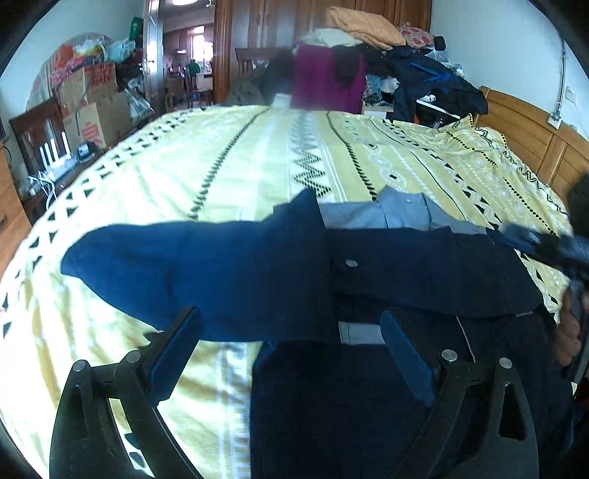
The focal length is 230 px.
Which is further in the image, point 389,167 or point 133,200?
point 389,167

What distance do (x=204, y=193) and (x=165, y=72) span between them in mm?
2474

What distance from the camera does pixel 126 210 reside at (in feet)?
1.12

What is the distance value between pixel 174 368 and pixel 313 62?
61.35 inches

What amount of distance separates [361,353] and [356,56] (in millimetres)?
1582

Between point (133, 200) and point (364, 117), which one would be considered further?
point (364, 117)

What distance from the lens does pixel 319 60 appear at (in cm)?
103.8

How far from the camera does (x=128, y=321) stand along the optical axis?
0.651 ft

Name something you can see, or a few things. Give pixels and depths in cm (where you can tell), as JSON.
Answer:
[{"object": "navy shirt", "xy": [258, 265]}, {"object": "bed", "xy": [228, 166], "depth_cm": 49.1}]

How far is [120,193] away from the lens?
0.38 m

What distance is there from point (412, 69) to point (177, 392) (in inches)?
71.69

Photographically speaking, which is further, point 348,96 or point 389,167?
point 348,96

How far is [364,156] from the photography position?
59.9cm

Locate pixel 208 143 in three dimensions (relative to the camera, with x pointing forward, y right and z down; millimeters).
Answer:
(599, -260, -310)

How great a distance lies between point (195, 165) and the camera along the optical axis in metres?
0.49

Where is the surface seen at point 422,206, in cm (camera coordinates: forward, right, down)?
(42.6, 28.1, -8.5)

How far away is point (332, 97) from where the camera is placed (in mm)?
1206

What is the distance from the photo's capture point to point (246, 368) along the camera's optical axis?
18.7 centimetres
